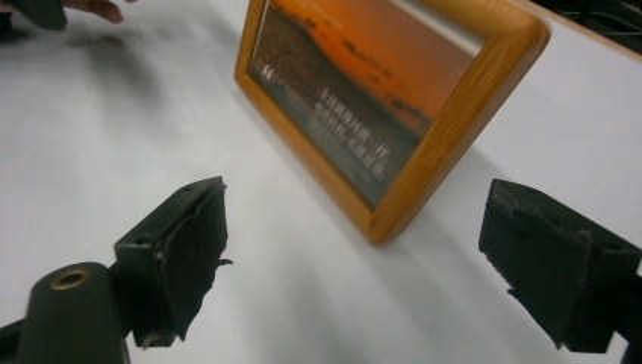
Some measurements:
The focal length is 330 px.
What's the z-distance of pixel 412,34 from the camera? approximately 0.141m
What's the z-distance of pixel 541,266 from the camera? approximately 0.074m
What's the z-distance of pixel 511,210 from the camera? approximately 0.082m
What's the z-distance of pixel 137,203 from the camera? approximately 0.198m
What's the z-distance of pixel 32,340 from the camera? approximately 0.048m
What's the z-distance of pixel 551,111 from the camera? approximately 0.254m
